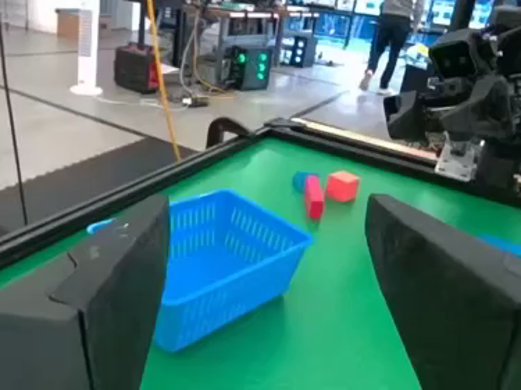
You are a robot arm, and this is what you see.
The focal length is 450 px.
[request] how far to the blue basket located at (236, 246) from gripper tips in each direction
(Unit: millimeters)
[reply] 1 to the left, then 181 down, then 272 forward
